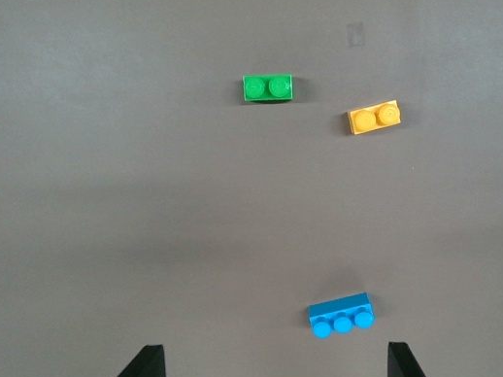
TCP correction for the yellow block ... right by 10.3 centimetres, then up by 15.0 centimetres
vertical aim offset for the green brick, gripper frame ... up by 18.5 centimetres
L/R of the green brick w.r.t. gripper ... left
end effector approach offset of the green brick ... 32.2 centimetres
